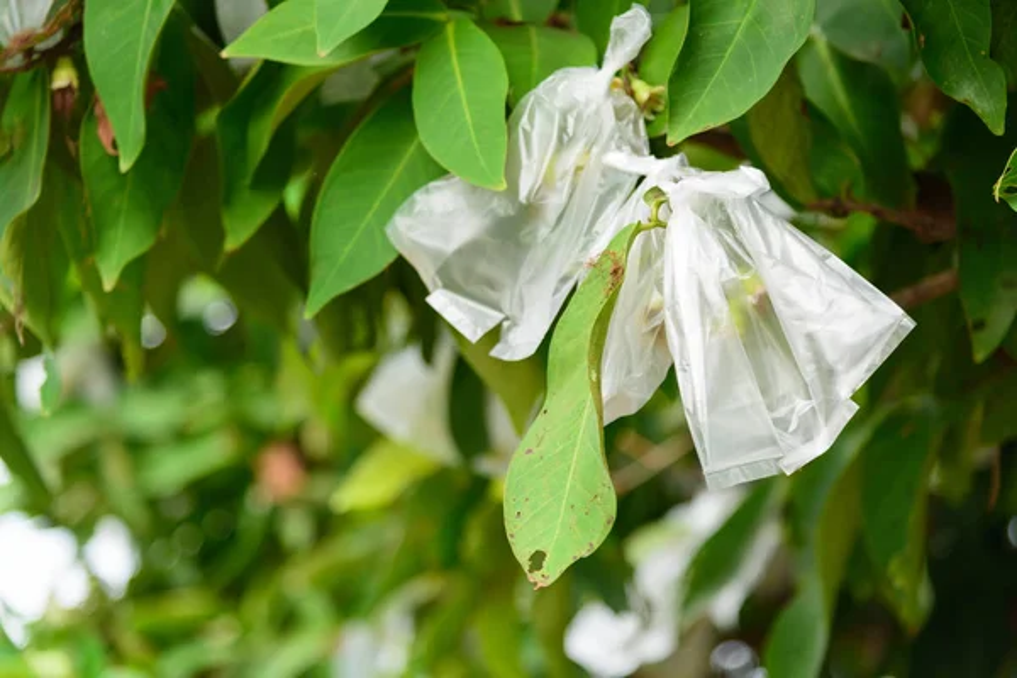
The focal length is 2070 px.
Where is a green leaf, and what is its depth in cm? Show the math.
Location: (566, 439)
Endpoints: (539, 585), (624, 229)
Size in pixels = sqrt((624 - 539)^2 + (585 - 229)^2) = 366 px
True size ≈ 17.8 cm
Depth = focal length * true size / size in pixels = 2070 * 17.8 / 366 = 100.7 cm
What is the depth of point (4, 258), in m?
1.19
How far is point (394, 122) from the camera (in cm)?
118.4
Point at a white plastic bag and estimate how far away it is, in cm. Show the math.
Location: (763, 331)
Endpoints: (722, 175), (800, 463)
Size in pixels = sqrt((800 - 722)^2 + (463 - 175)^2) = 298 px
True size ≈ 15.2 cm
Depth = focal length * true size / size in pixels = 2070 * 15.2 / 298 = 105.6 cm
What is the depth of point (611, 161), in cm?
111.6
